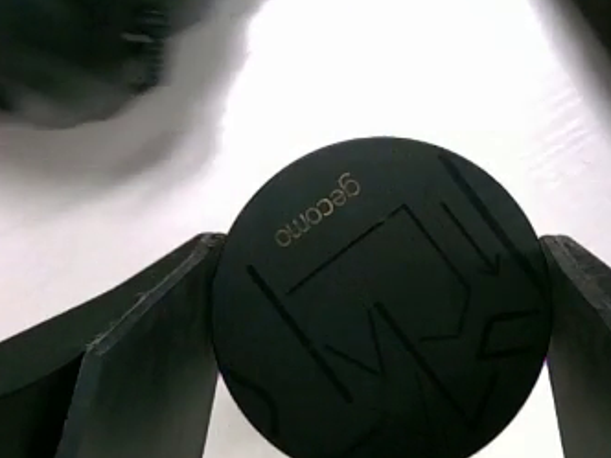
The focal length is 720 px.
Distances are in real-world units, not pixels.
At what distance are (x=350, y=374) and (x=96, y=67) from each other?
0.112m

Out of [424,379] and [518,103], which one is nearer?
[424,379]

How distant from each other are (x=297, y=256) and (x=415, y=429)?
0.033 metres

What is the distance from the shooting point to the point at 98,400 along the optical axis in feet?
0.298

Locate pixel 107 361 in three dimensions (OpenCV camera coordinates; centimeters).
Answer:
(-2.4, 1.6, 9.3)

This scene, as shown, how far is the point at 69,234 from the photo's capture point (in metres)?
0.240

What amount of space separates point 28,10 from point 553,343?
0.459 feet

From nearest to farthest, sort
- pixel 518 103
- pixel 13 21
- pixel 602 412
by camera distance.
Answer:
pixel 602 412
pixel 13 21
pixel 518 103

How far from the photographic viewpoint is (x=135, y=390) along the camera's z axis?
10.3cm

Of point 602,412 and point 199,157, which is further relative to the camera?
point 199,157

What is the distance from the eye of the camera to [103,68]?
188 mm

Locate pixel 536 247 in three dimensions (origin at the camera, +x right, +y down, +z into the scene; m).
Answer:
(0.040, 0.003, 0.120)

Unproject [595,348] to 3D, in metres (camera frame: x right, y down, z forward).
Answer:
(0.042, 0.017, 0.101)

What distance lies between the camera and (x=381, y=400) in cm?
11.6

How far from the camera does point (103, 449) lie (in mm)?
94

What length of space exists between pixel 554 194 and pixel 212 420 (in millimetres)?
132

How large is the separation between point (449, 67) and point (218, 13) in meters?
0.080

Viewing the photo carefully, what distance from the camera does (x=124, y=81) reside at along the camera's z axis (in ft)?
0.642

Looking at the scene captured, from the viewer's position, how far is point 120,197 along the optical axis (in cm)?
24.0

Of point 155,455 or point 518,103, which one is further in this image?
point 518,103

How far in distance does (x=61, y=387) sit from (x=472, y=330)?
0.206 feet

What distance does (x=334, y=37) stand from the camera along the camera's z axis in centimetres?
24.0

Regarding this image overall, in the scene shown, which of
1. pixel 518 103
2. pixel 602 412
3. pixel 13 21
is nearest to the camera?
pixel 602 412
